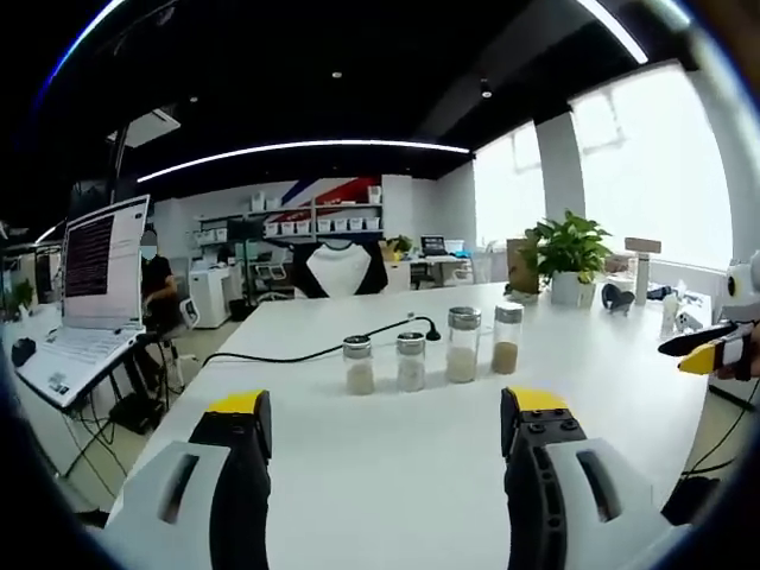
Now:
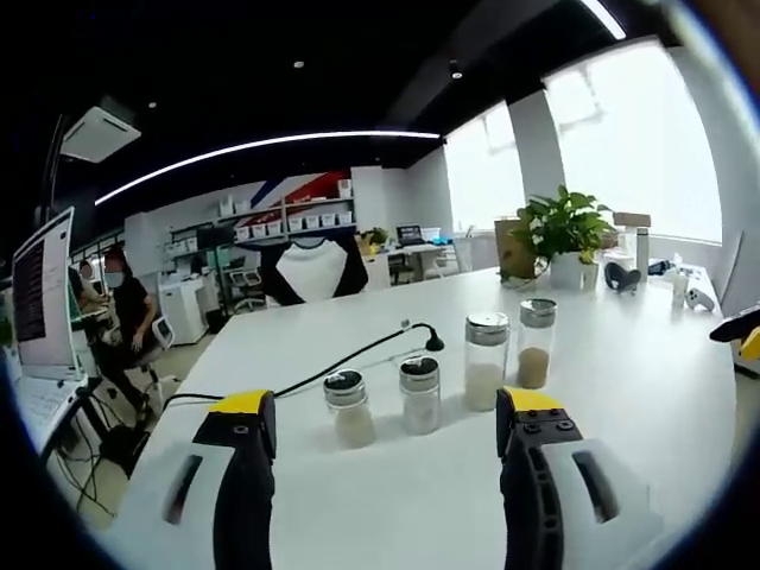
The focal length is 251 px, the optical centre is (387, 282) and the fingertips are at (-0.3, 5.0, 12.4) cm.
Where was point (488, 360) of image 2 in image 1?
[467, 345]
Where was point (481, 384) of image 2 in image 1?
[459, 363]
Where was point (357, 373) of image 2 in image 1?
[367, 337]
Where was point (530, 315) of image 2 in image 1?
[502, 313]
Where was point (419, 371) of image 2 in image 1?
[410, 339]
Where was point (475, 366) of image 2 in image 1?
[456, 349]
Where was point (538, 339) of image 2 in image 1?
[510, 334]
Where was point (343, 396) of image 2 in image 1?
[356, 350]
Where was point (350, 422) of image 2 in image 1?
[357, 372]
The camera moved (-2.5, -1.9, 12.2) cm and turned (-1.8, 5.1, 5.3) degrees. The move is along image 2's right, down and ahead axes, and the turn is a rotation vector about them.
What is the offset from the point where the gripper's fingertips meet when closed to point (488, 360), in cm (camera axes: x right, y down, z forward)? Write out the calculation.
In image 1: (467, 345)
Lens distortion: too large to triangulate
Estimated depth ~ 26.3 cm
Right of the camera ~ 11.7 cm
Down from the camera ~ 9.0 cm
Offset = (right, down, depth) - fingertips = (11.7, 9.0, 26.3) - (-0.3, 5.0, 12.4) = (12.0, 4.0, 13.9) cm
Would closing now pinch that exact spot? no
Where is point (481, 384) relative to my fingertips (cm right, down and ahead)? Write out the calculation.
In image 1: (459, 363)
Lens distortion: too large to triangulate
Estimated depth ~ 27.2 cm
Right of the camera ~ 11.4 cm
Down from the camera ~ 12.4 cm
Offset = (right, down, depth) - fingertips = (11.4, 12.4, 27.2) - (-0.3, 5.0, 12.4) = (11.7, 7.4, 14.8) cm
Would closing now pinch that exact spot? no
